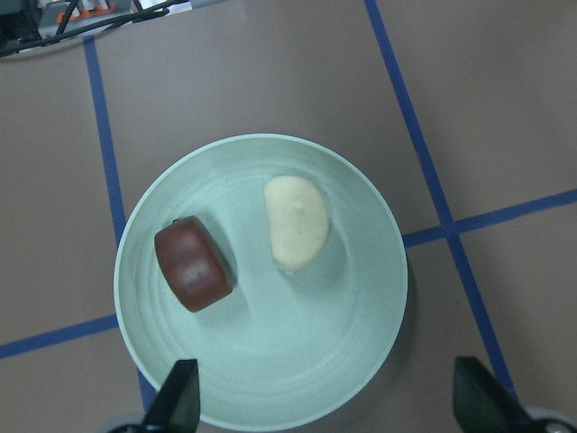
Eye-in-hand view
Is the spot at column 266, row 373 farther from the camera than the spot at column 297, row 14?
No
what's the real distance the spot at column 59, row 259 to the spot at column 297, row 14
Approximately 27.5 cm
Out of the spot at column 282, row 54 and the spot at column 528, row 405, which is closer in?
The spot at column 528, row 405
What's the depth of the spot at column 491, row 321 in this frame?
Approximately 29.7 cm
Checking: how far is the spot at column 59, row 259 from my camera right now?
Approximately 31.4 cm
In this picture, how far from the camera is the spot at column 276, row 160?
Approximately 31.6 cm
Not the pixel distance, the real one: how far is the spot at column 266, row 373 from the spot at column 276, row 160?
Approximately 15.4 cm
